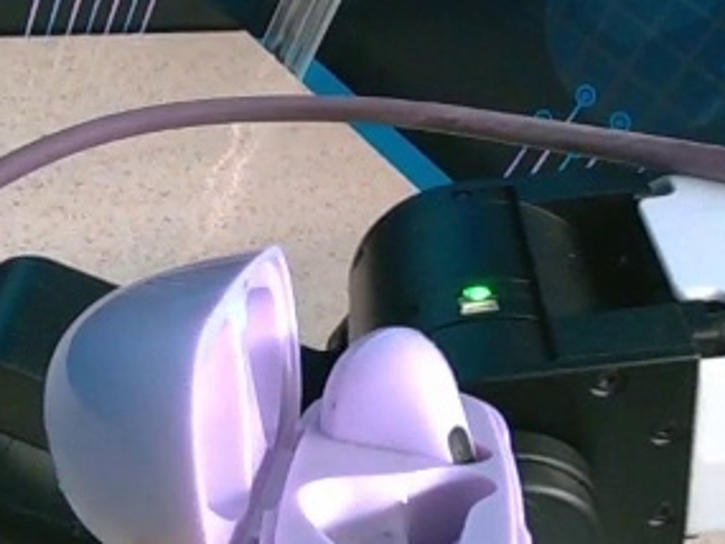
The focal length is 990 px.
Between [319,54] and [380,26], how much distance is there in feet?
0.252

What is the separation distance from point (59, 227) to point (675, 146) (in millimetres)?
450

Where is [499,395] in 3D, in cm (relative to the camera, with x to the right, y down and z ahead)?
(2.3, 2.1, 16.9)

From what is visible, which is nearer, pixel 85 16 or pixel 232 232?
pixel 232 232

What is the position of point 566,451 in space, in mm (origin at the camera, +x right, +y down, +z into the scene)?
(36, 31, 174)

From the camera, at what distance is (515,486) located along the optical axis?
80mm

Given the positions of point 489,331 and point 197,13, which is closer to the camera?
point 489,331

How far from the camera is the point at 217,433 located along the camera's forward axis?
71mm

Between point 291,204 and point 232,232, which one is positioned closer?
point 232,232

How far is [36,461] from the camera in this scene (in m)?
0.198

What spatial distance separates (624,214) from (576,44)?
62.2 cm

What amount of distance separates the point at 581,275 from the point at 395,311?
37mm

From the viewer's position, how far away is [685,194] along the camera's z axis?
8.10 inches

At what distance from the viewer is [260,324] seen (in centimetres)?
8.7

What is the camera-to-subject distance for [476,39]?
0.847 metres

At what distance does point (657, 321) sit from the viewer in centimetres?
17.3

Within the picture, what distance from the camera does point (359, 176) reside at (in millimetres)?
800

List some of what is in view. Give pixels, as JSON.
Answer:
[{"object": "purple cable", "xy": [67, 138]}]
